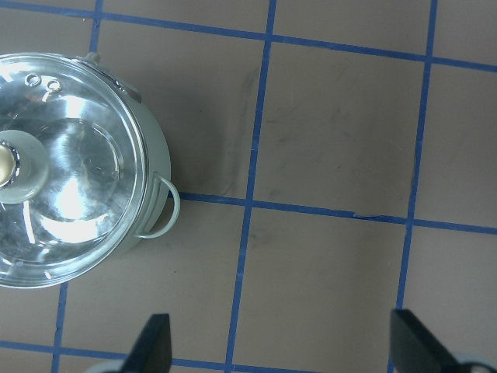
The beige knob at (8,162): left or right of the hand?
left

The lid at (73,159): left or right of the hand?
left

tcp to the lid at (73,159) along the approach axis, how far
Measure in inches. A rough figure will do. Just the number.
12

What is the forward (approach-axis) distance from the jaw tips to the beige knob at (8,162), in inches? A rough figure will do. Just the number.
6

